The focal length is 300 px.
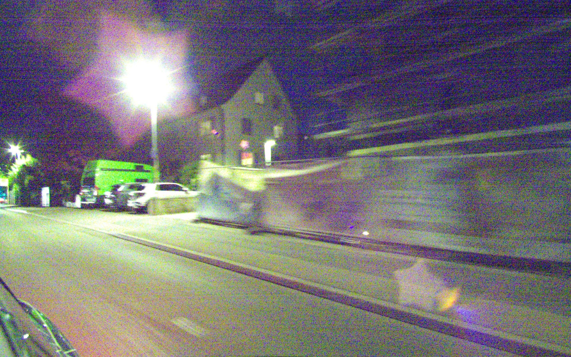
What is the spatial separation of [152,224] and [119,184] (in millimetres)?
7719

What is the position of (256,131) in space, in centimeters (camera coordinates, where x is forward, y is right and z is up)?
(2589, -212, 390)

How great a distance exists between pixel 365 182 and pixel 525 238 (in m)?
2.81

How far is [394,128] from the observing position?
1176cm

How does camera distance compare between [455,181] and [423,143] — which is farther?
[423,143]

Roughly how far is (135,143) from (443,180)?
27.3m

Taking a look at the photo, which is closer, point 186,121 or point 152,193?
point 152,193

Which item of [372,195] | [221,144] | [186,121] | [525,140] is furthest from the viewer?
[186,121]

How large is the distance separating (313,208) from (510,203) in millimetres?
3884

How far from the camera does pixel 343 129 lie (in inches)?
485

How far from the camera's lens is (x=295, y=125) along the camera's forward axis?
98.8 feet

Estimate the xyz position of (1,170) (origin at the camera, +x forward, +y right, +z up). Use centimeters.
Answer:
(6008, -5657, 129)

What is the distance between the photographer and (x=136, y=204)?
14.9 metres

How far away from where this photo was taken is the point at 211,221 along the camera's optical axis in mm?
10655

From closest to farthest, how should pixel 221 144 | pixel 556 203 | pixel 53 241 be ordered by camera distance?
pixel 556 203
pixel 53 241
pixel 221 144

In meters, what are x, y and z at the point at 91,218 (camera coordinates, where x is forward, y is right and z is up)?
(14.32, -9.17, -1.92)

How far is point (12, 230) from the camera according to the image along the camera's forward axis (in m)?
10.7

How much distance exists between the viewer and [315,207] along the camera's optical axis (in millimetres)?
7354

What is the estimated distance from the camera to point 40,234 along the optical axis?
9.56 metres

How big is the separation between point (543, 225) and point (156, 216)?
44.1 feet

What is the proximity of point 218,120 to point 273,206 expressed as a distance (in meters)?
17.2

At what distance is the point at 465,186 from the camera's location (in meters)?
5.22

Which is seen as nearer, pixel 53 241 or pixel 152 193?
pixel 53 241
